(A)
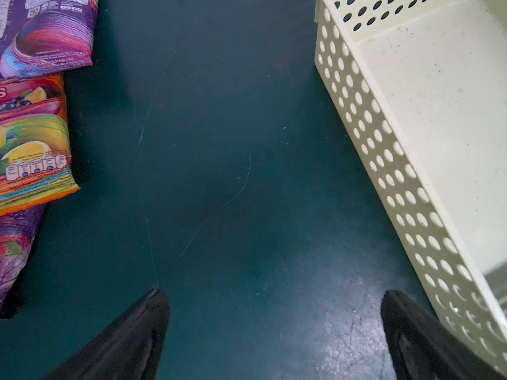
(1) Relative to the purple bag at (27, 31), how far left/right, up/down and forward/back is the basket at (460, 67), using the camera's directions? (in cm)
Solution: Right 41.6 cm, down 3.1 cm, forward 0.1 cm
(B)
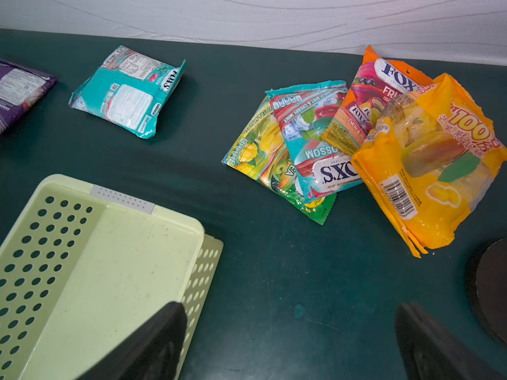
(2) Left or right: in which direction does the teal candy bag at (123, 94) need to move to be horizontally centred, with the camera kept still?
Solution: Right
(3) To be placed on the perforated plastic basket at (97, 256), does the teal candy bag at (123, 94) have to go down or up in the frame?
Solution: Down
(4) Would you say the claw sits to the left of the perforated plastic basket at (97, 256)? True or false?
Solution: False
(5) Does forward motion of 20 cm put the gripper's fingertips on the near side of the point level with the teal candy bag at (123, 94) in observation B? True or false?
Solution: True
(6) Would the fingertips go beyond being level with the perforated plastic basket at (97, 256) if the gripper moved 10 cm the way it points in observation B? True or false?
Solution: False
